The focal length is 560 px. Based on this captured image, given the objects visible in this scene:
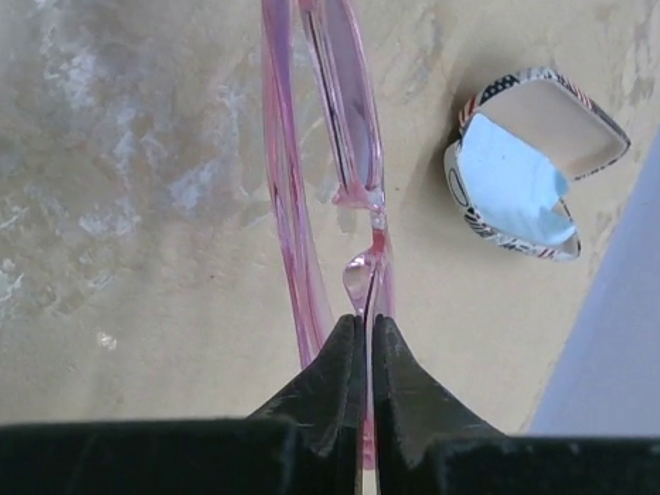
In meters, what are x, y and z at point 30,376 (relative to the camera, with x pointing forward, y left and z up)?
(0.215, 0.112, -0.049)

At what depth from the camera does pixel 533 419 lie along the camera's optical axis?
0.58m

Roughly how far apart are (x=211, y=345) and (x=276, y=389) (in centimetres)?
5.7

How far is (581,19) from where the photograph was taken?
0.37m

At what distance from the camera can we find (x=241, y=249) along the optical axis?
10.08 inches

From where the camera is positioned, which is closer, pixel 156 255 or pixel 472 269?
pixel 156 255

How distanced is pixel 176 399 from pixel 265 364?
49 millimetres

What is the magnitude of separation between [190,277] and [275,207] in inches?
1.90

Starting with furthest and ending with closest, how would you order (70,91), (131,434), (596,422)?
(596,422) → (70,91) → (131,434)

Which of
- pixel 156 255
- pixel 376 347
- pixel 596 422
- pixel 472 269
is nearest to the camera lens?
pixel 376 347

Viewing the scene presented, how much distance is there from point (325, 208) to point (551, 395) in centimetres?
43.7

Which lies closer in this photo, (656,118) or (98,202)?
(98,202)

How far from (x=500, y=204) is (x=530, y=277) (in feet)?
0.43

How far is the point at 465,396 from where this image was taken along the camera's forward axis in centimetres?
45.4

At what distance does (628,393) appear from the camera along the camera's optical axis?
0.55m

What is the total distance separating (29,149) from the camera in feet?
0.61

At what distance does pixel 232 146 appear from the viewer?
0.23m

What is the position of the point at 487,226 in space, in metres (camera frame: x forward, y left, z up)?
(0.290, -0.084, 0.011)

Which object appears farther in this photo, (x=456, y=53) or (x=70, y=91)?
(x=456, y=53)

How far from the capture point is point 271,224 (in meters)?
0.26

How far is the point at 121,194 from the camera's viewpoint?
0.21 metres

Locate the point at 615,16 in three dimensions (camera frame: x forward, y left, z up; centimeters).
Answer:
(39.4, -20.9, 17.0)
